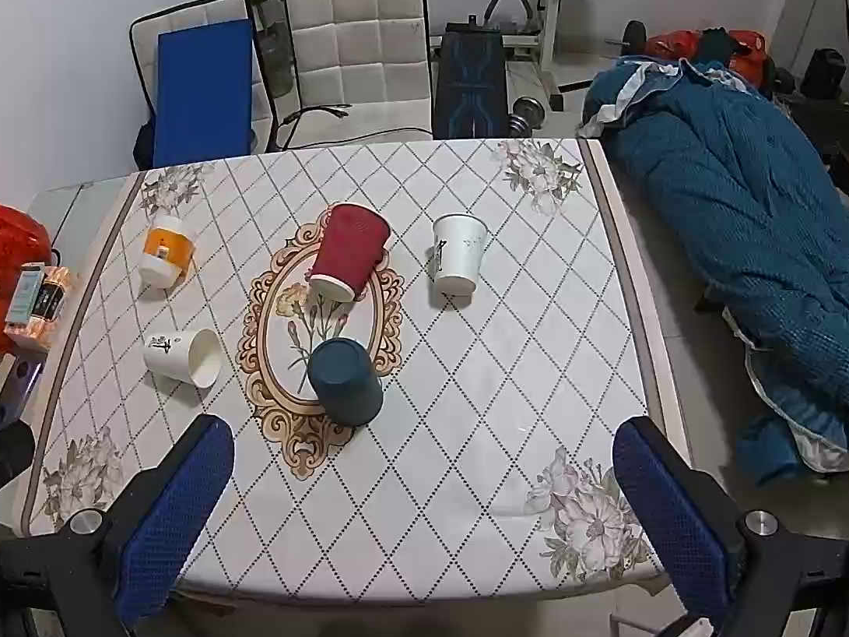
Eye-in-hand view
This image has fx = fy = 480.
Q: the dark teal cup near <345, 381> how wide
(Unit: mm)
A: 65 mm
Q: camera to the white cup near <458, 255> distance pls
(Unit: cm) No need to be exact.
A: 58 cm
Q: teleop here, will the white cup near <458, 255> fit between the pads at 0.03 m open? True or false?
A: false
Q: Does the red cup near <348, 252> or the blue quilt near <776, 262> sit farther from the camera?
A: the blue quilt
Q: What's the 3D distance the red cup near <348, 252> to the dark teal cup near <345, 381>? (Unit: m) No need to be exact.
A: 0.19 m
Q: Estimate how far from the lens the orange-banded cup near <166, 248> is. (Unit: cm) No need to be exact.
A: 61 cm
